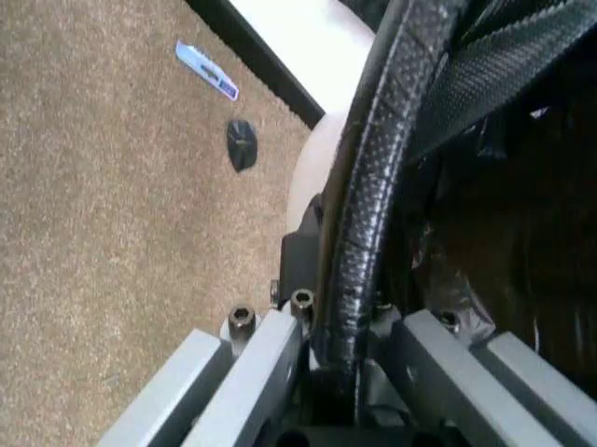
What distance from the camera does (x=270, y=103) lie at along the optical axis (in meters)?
0.544

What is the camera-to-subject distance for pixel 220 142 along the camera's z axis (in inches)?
18.24

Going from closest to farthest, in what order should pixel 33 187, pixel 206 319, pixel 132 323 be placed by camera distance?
pixel 33 187, pixel 132 323, pixel 206 319

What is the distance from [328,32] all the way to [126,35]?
0.270 m

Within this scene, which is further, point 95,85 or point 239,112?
point 239,112

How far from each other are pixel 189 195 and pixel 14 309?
204 mm

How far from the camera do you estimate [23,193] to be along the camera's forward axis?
288mm

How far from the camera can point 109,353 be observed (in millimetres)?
334

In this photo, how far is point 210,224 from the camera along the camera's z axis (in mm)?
443

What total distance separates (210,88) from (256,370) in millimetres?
442

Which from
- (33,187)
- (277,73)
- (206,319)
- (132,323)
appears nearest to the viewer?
(33,187)

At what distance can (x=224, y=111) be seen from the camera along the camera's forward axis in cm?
47.2

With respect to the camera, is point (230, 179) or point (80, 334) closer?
point (80, 334)

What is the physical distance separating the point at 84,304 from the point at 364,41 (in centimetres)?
44.0

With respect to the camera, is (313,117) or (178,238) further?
(313,117)

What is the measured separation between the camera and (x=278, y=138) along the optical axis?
21.98 inches

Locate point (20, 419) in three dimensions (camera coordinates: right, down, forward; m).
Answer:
(-0.259, 0.135, 0.277)

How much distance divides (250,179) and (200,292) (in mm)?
163

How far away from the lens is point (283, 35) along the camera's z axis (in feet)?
1.509

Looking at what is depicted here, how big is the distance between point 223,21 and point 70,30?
19.7 centimetres

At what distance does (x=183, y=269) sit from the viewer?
406mm

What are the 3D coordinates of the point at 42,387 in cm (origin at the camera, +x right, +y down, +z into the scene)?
(-24.9, 11.8, 29.0)

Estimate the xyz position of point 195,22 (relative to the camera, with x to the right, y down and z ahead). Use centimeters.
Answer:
(-15.1, -22.3, 43.9)
